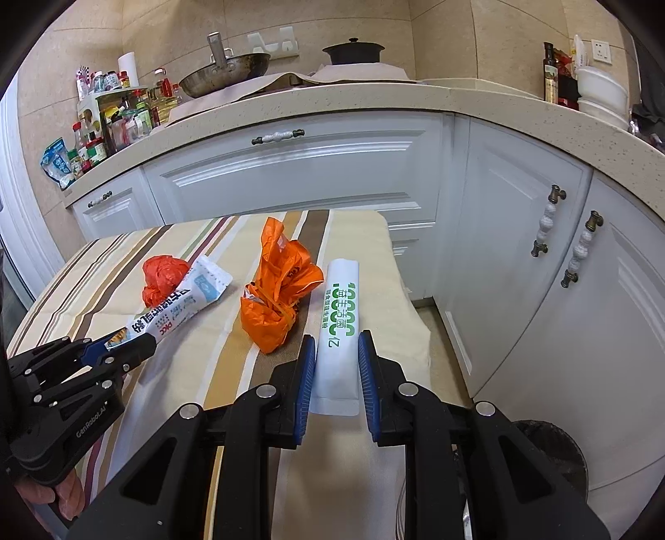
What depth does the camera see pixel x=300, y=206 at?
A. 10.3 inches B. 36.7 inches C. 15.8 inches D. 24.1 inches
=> D. 24.1 inches
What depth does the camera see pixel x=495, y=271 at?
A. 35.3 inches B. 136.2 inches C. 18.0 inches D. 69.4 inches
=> C. 18.0 inches
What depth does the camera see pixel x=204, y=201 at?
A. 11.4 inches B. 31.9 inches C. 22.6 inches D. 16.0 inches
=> C. 22.6 inches
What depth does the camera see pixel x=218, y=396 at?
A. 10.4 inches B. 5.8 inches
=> B. 5.8 inches
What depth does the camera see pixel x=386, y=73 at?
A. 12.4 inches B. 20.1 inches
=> B. 20.1 inches
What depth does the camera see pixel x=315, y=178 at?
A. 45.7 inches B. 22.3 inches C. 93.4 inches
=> B. 22.3 inches
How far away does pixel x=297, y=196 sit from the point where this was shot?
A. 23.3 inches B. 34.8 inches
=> A. 23.3 inches
